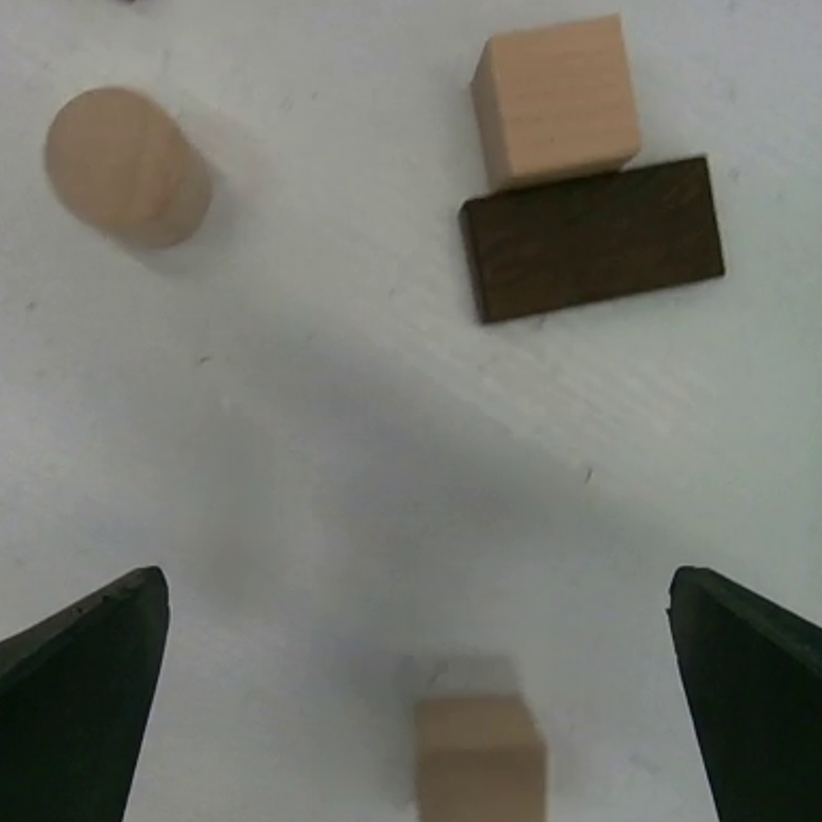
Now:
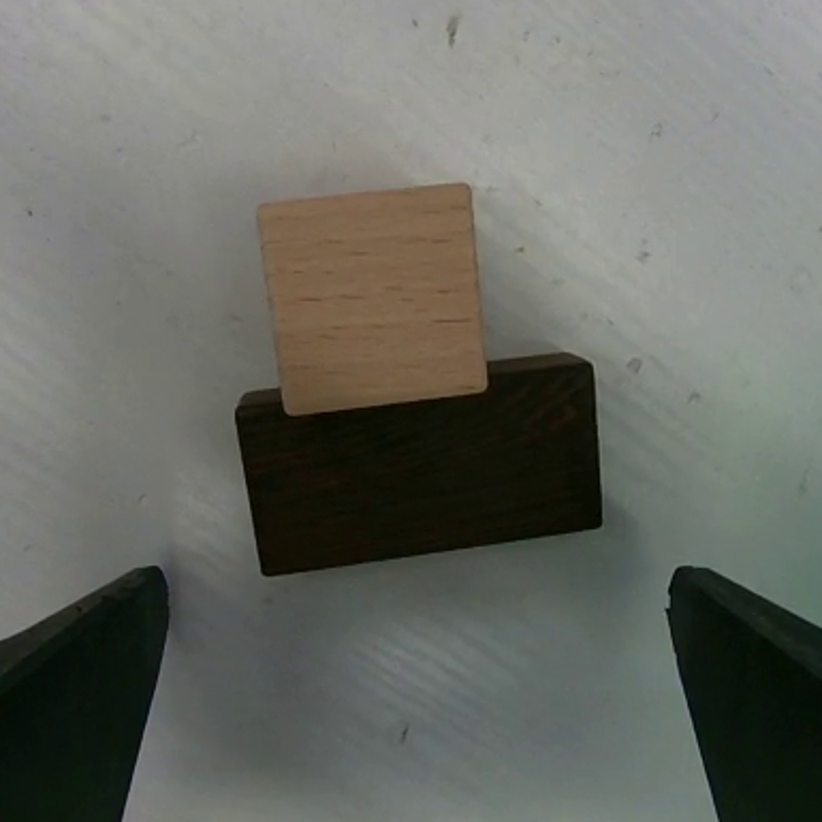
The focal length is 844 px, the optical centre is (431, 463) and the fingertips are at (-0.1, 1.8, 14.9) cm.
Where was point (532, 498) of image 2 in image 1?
[673, 255]
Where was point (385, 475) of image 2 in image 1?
[568, 241]
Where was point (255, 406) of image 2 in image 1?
[476, 200]
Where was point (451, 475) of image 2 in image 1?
[614, 240]
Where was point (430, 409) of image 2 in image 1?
[598, 190]
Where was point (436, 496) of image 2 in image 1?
[605, 256]
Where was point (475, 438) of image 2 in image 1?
[630, 212]
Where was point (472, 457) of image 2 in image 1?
[628, 226]
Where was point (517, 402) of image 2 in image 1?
[657, 184]
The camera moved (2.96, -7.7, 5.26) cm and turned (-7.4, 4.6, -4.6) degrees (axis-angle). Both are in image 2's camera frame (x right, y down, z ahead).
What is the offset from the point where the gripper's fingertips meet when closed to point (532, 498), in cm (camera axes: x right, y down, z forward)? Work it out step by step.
In image 1: (673, 255)
Lens distortion: small
Corrected for the turn = (673, 255) rotated by (7.4, -4.6, 4.6) degrees = (630, 159)
Disparity in y = 159 − 498 = -339 px
Pixels from centre = 159 − 463 = -304 px
Depth = (focal length × move down − pixels from centre × move ahead) / disparity = (844 × (-7.7) − (-304) × 5.26) / (-339) = (-6498.8 − (-1599.04)) / (-339) = -4899.76 / (-339) = 14.5 cm
Right of the camera = (x − centre x) × depth / focal length = (532 − 431) × 14.5 / 844 = 1.7 cm
Down from the camera = (y − centre y) × depth / focal length = (498 − 463) × 14.5 / 844 = 0.6 cm
From the fingertips = (right, down, depth) − fingertips = (1.7, 0.6, 14.5) − (-0.1, 1.8, 14.9) = (1.8, -1.2, -0.4) cm
Between the fingers? maybe
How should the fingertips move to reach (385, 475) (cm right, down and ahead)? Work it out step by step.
In image 1: (568, 241)
Lens distortion: small
Corrected for the turn = (568, 241) rotated by (7.4, -4.6, 4.6) degrees = (526, 132)
Disparity in y = 132 − 475 = -343 px
Pixels from centre = 132 − 463 = -331 px
Depth = (focal length × move down − pixels from centre × move ahead) / disparity = (844 × (-7.7) − (-331) × 5.26) / (-343) = (-6498.8 − (-1741.06)) / (-343) = -4757.74 / (-343) = 13.9 cm
Right of the camera = (x − centre x) × depth / focal length = (385 − 431) × 13.9 / 844 = -0.8 cm
Down from the camera = (y − centre y) × depth / focal length = (475 − 463) × 13.9 / 844 = 0.2 cm
From the fingertips = (right, down, depth) − fingertips = (-0.8, 0.2, 13.9) − (-0.1, 1.8, 14.9) = (-0.7, -1.6, -1.0) cm
Between the fingers? no
